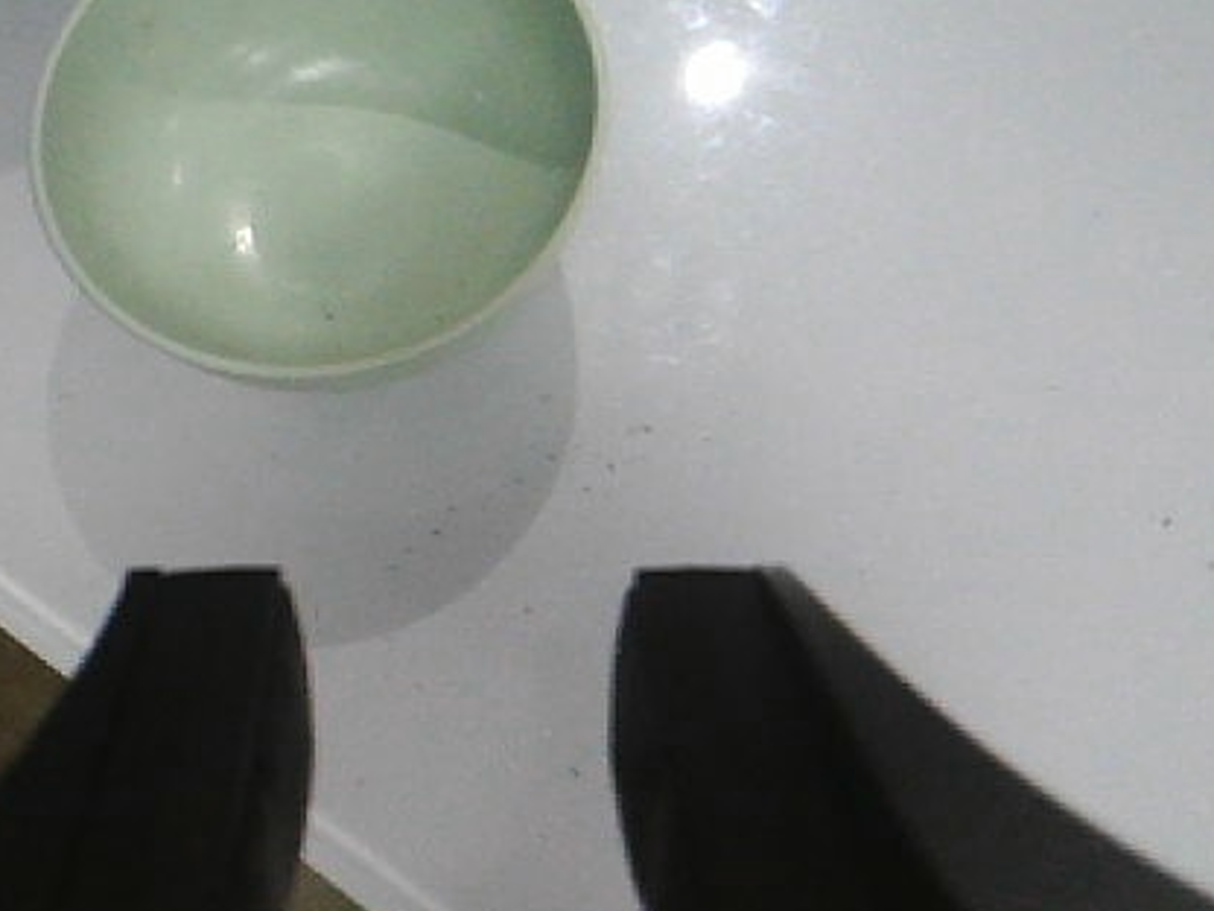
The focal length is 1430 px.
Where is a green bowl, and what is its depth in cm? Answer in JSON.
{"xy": [313, 132], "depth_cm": 37.9}
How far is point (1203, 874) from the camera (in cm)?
30.6
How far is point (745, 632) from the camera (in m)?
0.102
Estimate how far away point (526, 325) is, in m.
0.368
